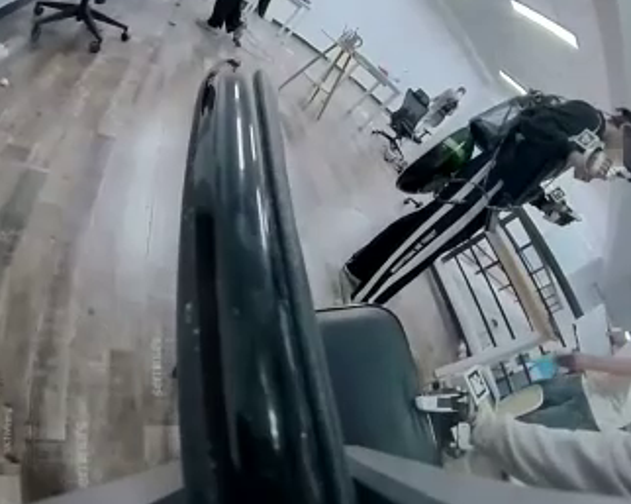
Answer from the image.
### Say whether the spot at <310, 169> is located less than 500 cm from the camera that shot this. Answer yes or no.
Yes.

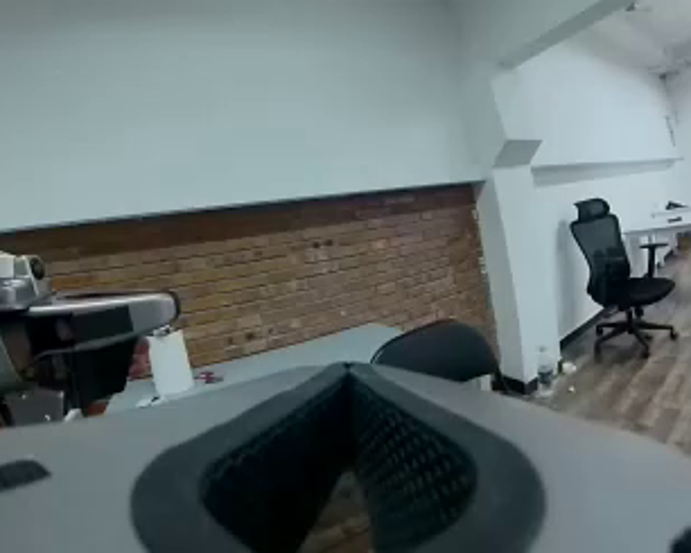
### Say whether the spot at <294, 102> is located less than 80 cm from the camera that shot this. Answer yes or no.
No.

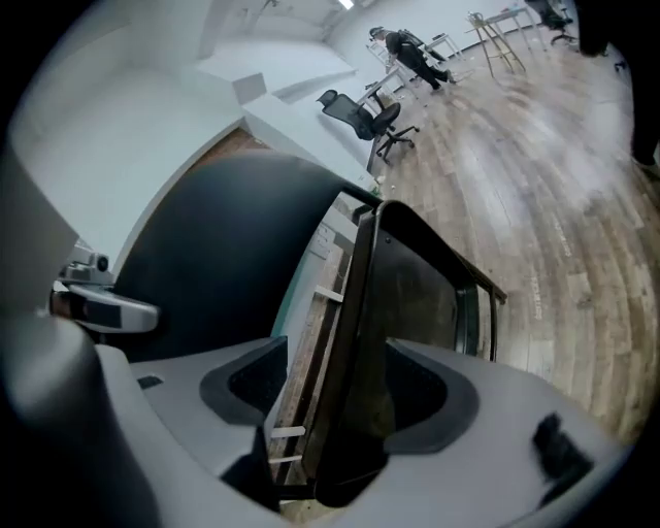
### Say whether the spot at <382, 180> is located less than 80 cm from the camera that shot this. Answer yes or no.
No.

